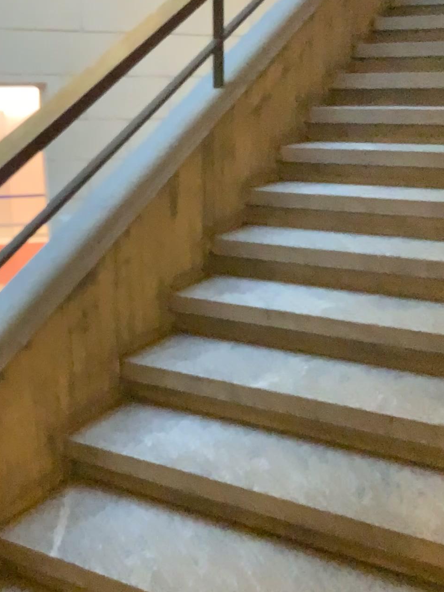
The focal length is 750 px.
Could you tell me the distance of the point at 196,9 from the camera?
2.88 metres

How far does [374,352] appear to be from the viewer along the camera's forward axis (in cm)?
242

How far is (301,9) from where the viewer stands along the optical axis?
12.1 feet

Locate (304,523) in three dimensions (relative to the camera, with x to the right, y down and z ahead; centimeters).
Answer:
(22, 59, 195)

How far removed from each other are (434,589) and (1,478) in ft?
3.87

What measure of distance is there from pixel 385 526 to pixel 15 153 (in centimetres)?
140

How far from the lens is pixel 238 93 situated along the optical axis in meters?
3.12

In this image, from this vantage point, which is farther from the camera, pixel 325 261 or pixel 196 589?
pixel 325 261

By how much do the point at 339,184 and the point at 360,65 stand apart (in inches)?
49.0

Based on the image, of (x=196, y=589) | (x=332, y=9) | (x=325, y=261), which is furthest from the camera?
(x=332, y=9)

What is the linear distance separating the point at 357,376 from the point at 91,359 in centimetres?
84

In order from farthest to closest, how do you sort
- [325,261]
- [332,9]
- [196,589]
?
[332,9]
[325,261]
[196,589]

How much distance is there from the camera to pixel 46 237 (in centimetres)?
250

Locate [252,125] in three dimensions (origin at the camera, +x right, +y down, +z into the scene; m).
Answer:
(0.13, -0.73, 3.23)

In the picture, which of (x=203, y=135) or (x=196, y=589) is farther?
(x=203, y=135)

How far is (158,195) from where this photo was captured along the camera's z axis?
8.70 feet

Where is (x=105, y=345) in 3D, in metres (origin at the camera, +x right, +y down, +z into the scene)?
(-0.38, 0.16, 2.46)

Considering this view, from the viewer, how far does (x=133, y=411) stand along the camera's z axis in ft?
8.13

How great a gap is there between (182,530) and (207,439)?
306mm

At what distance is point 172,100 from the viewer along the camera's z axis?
9.26 feet

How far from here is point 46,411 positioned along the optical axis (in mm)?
2223

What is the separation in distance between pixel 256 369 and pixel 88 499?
2.17 feet
